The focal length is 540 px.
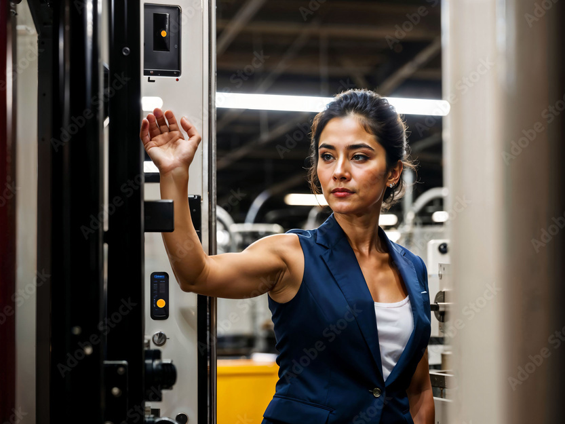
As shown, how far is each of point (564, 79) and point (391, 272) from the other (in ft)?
4.83

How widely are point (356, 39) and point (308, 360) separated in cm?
552

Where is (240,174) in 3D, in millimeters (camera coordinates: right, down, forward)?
(-1049, -945, 13376)

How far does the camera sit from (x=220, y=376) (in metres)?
3.22

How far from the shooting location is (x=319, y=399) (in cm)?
158

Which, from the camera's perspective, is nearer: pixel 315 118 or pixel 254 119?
pixel 315 118

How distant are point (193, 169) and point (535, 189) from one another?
5.02 ft

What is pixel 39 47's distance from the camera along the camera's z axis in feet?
5.76

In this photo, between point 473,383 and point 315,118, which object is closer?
point 473,383

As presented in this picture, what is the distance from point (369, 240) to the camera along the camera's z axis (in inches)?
74.9

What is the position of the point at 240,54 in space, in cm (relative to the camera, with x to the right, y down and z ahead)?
(-55, -205, 700)

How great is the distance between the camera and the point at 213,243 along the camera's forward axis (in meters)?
1.89

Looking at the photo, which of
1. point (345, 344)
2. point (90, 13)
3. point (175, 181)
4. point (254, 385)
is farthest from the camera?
point (254, 385)

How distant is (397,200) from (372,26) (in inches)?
174

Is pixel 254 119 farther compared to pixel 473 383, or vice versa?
pixel 254 119

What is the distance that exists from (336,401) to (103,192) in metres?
0.95

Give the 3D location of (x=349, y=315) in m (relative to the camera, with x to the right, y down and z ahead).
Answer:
(0.20, 0.31, 1.63)

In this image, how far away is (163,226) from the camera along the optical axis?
112cm

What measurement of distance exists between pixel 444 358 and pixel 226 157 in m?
9.20

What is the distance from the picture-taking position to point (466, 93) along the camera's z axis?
0.45 m

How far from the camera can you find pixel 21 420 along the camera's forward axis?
6.21 feet

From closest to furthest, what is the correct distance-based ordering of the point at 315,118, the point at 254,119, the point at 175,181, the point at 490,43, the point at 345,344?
the point at 490,43 < the point at 175,181 < the point at 345,344 < the point at 315,118 < the point at 254,119

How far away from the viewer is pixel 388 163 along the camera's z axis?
187cm
